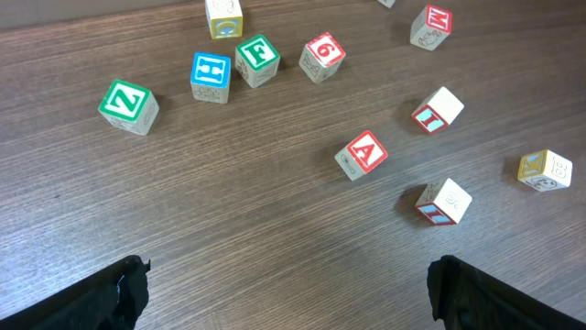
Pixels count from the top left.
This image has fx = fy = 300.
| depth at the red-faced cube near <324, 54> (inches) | 11 |
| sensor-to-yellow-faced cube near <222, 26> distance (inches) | 11 |
